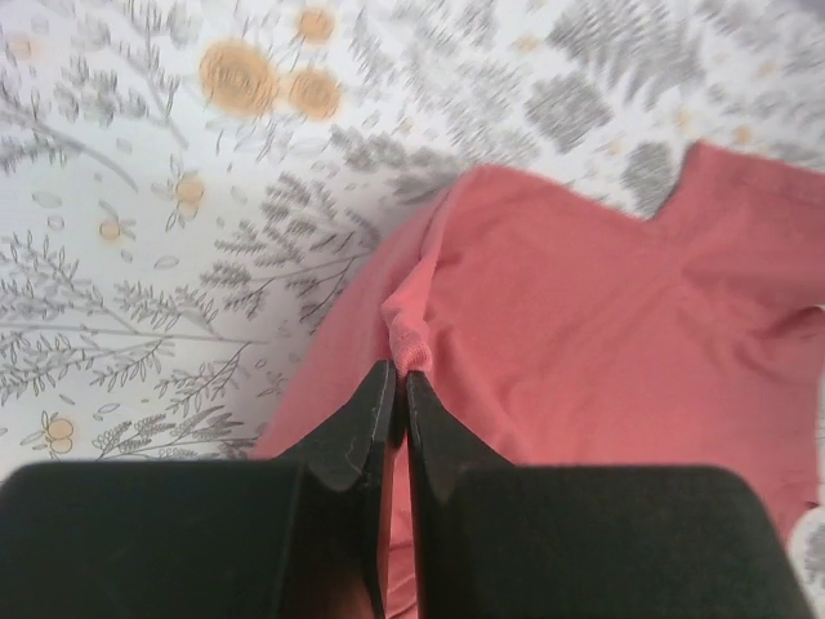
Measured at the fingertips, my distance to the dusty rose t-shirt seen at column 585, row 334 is 24.2 cm.
